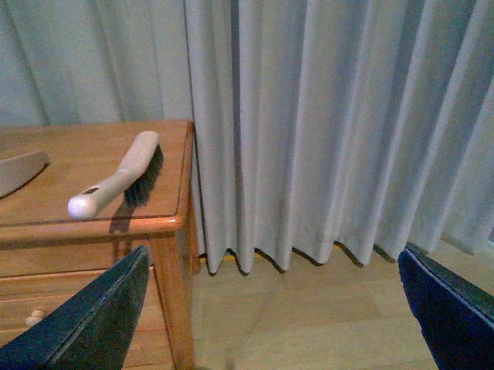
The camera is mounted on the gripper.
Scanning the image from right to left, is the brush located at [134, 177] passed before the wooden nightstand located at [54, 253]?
yes
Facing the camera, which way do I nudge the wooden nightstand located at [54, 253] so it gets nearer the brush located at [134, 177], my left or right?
left
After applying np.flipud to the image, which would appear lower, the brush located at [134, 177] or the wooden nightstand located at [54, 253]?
the brush
